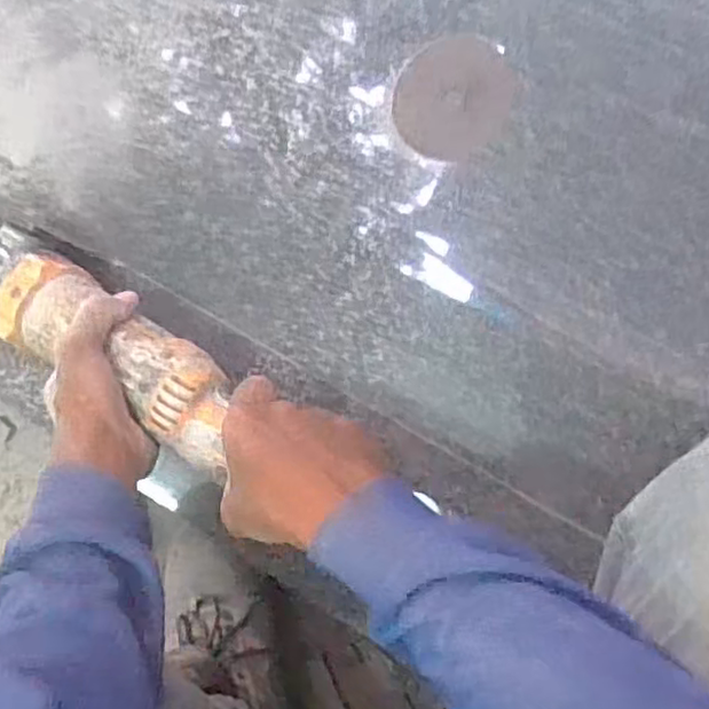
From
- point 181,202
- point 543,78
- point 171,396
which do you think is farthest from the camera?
point 181,202

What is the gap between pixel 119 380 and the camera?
47.7 cm

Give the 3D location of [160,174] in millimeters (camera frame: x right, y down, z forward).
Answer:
(-149, -138, 585)

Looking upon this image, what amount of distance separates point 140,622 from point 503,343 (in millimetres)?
296

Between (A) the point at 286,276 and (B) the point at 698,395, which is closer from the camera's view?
(B) the point at 698,395

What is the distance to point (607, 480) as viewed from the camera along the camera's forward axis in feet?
1.658

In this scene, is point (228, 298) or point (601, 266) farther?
point (228, 298)

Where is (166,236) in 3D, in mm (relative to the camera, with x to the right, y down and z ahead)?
(-144, -90, 581)

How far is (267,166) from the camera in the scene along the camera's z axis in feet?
1.852

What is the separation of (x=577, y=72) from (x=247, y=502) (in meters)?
0.356

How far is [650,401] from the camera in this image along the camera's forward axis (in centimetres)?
49.8

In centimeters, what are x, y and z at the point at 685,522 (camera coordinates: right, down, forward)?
(15.7, 8.0, 35.9)

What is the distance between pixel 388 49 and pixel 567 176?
15.4 cm

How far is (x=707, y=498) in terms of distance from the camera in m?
0.353

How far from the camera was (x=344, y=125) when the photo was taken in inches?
21.68

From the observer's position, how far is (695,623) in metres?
0.339

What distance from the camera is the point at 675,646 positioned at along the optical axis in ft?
1.130

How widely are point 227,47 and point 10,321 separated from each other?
0.255 metres

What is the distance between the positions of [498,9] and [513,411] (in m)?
0.272

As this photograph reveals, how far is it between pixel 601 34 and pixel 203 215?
0.303m

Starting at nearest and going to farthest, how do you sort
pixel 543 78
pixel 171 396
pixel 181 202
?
pixel 171 396 → pixel 543 78 → pixel 181 202

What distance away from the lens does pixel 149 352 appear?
486mm

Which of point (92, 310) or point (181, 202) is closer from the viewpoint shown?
point (92, 310)
